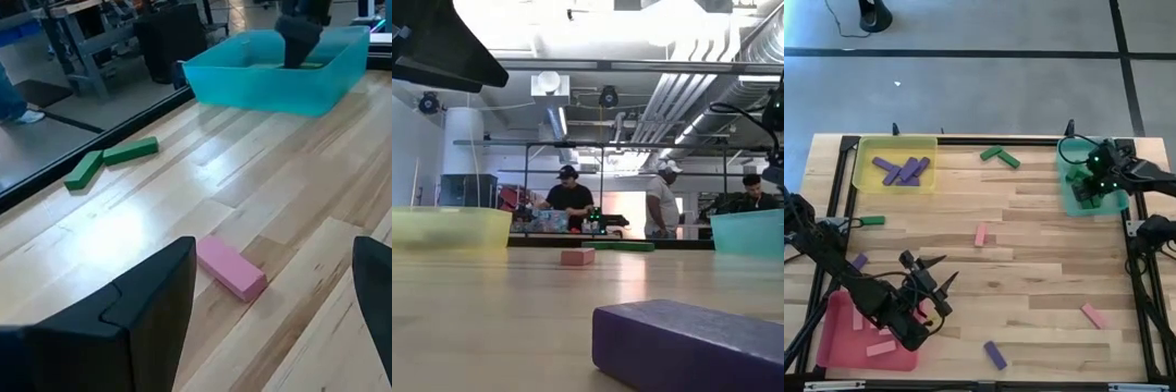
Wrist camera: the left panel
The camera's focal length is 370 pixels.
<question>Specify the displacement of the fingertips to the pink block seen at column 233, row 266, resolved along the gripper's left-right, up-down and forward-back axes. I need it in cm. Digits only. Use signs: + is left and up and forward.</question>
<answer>[2.0, -10.0, 15.7]</answer>
